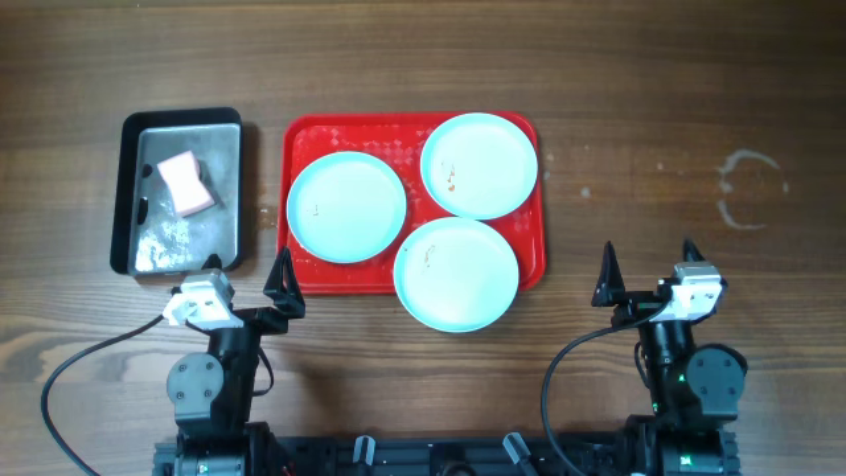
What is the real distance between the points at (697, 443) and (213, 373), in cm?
50.3
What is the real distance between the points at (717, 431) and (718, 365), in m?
0.106
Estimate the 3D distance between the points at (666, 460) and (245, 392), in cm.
45.6
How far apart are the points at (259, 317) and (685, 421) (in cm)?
46.5
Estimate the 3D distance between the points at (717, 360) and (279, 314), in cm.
48.1
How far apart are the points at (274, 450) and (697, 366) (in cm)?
47.7
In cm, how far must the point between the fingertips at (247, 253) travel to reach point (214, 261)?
4.8
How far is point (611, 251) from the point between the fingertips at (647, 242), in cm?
5.5
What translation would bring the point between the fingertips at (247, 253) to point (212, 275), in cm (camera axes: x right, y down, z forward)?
-4.8, 2.9, 0.9
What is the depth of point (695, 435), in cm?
64.4
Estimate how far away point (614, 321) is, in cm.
72.8
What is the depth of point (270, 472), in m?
0.716
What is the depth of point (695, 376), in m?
0.586
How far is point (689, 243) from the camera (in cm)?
73.8
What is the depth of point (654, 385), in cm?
67.1
